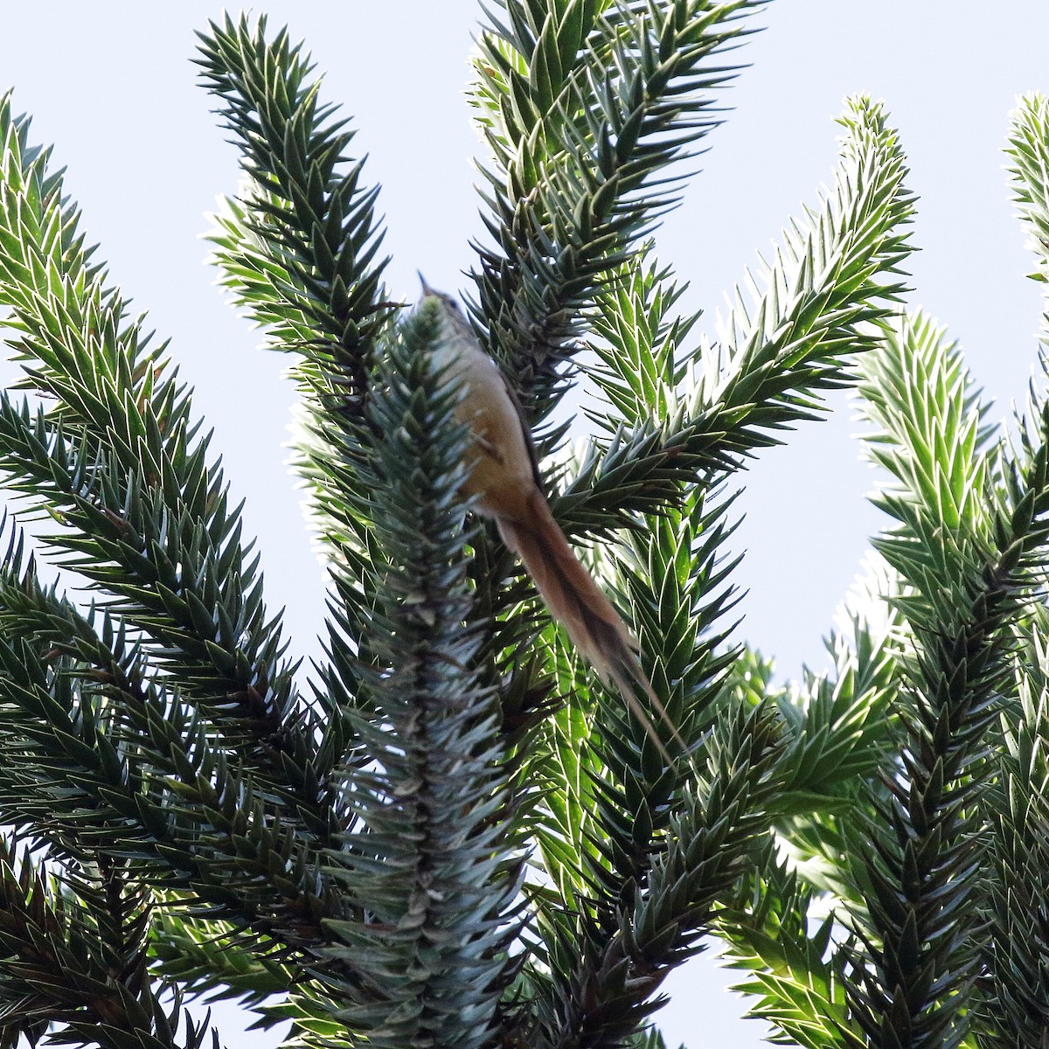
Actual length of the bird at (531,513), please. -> 7.3 inches.
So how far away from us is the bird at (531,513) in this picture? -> 24.1 inches.
